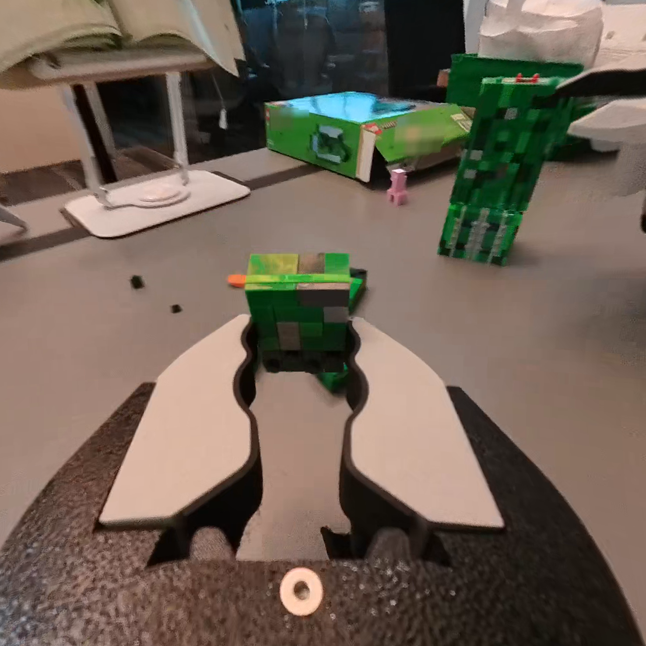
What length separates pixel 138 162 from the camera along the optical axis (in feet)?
10.238

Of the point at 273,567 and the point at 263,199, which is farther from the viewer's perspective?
the point at 263,199

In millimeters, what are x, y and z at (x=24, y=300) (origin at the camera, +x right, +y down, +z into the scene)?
(-283, -20, 314)

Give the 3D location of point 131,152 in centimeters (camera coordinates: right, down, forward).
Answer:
(-184.5, -159.9, 334.3)

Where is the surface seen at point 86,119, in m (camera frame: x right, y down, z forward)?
(-0.887, -0.747, 1.300)

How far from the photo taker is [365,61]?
11.914ft

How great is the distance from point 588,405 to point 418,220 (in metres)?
0.290

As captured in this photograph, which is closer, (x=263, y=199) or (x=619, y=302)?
(x=619, y=302)

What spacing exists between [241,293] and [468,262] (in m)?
0.231

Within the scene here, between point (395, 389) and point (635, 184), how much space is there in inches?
10.84

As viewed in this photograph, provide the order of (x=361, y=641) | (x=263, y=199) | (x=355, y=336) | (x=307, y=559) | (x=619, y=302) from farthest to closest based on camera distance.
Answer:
1. (x=263, y=199)
2. (x=619, y=302)
3. (x=307, y=559)
4. (x=355, y=336)
5. (x=361, y=641)

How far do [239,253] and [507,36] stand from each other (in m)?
0.597

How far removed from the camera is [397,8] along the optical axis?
1.305m

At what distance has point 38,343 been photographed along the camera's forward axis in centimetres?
26.8

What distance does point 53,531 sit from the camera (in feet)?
0.178

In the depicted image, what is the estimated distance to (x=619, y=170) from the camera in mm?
257

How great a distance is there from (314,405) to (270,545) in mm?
87

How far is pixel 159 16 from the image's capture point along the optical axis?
1.221 feet

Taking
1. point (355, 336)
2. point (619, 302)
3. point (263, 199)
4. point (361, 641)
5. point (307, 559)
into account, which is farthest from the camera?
point (263, 199)

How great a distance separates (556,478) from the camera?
195mm

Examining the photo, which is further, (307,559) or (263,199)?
(263,199)

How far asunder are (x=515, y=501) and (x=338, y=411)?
0.163 meters

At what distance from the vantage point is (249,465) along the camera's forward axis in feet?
0.226
